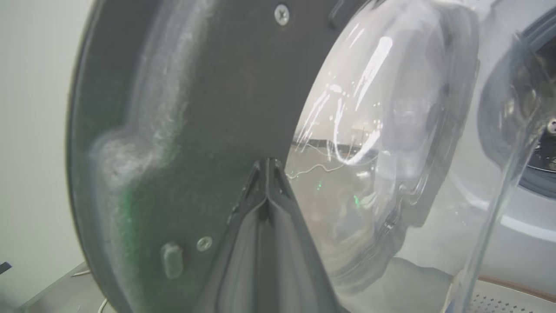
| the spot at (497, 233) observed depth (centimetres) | 39 |
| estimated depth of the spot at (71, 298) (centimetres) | 64 |
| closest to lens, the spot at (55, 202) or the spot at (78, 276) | spot at (55, 202) |
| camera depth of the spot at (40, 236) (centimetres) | 56 |
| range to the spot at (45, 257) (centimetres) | 59 |
